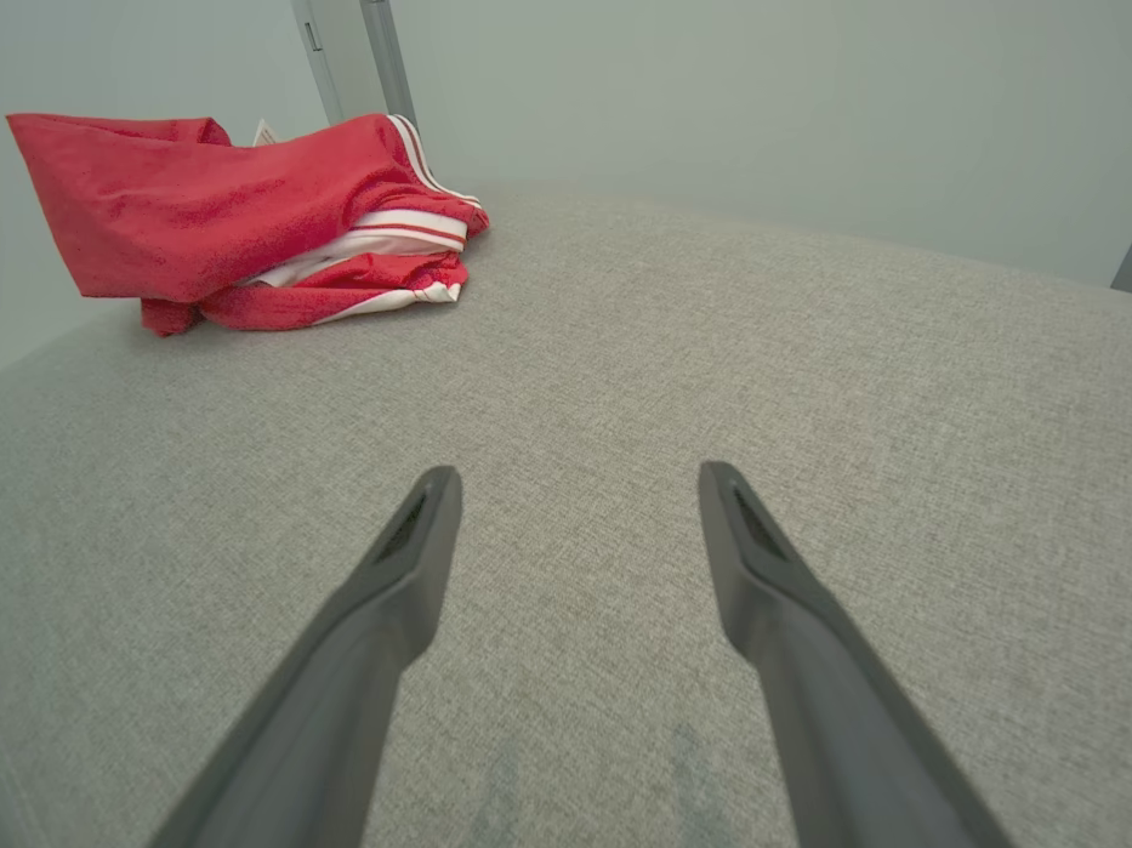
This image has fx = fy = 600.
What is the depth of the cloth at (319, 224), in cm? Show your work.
Physical span ≈ 24.1 cm
Endpoints: (48, 224), (486, 225)
Apparent span = √((486 - 48)² + (225 - 224)²) = 438 px
Depth = focal length × physical span / apparent span = 600 × 24.1 / 438 = 33.0 cm
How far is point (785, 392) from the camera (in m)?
0.246
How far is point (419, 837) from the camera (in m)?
0.152
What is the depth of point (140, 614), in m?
0.220
